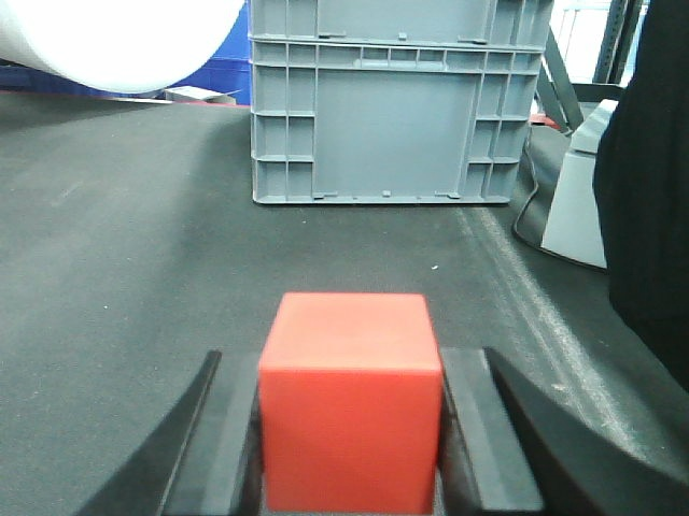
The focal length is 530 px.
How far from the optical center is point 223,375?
98 millimetres

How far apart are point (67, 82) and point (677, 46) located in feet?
4.422

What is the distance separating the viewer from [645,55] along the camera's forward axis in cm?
37.9

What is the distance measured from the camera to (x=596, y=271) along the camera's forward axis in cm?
64.2

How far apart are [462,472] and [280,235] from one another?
2.045ft

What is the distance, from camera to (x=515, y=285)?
0.612 m

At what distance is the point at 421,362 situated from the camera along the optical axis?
0.309 feet

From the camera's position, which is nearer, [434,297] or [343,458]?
[343,458]

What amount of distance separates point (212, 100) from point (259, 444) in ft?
4.727

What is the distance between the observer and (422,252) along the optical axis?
0.675 m

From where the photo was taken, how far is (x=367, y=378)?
0.298 feet

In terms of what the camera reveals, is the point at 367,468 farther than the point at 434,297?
No

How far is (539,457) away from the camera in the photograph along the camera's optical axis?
0.243ft

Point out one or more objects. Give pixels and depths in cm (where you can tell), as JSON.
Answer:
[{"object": "black cable", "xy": [516, 230]}, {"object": "grey plastic crate", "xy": [388, 102], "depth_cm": 73.6}, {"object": "red magnetic block", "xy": [350, 399], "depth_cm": 9.3}]

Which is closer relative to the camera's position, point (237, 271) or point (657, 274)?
point (657, 274)

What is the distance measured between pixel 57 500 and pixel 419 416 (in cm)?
34.6

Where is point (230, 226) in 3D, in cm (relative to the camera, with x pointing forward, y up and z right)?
(71.1, 1.9, -15.2)

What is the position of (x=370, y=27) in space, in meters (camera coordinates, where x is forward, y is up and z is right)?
(0.693, 0.277, 0.034)
